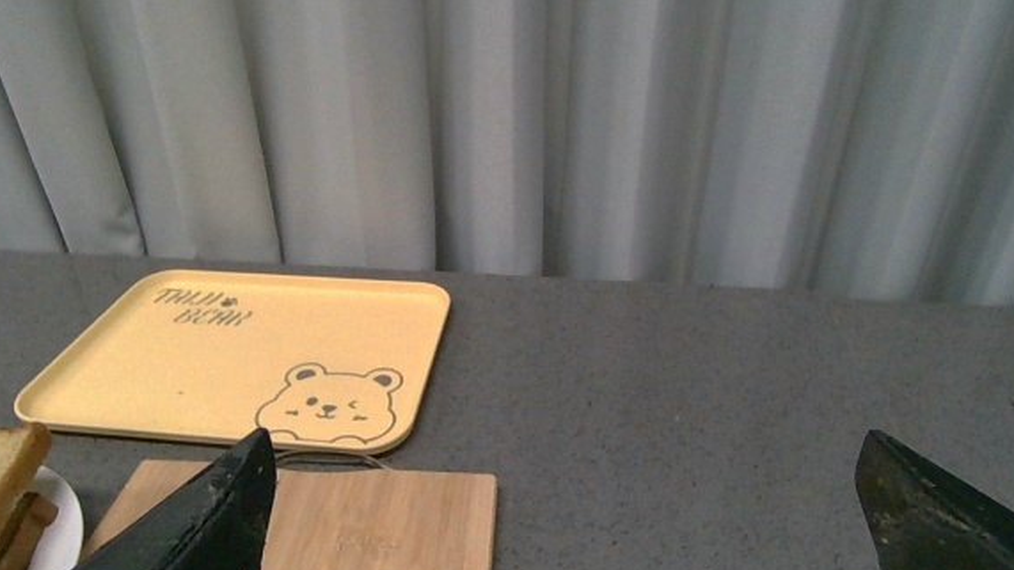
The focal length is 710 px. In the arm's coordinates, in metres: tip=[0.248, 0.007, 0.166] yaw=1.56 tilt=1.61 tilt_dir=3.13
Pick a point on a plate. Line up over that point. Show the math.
Plate: at (61, 526)
Spot straight below the gripper: below the picture
Error right in the picture: about -0.271 m
Error up in the picture: about 0.219 m
Picture right, in the arm's axes = (cos(yaw), sin(yaw)) = (cos(1.56), sin(1.56)) = (0.011, 1.000)
Picture up, in the arm's axes = (-sin(yaw), cos(yaw)) = (-1.000, 0.011)
Move = error right * picture right + error up * picture up = -0.271 * (0.011, 1.000) + 0.219 * (-1.000, 0.011) = (-0.222, -0.269) m
Target = tip + move = (0.248, 0.007) + (-0.222, -0.269) = (0.026, -0.262) m
Distance to move = sqrt((-0.222)^2 + (-0.269)^2) = 0.349 m
Lined up before the move (within 0.02 m)? 0.349 >= 0.02, so no
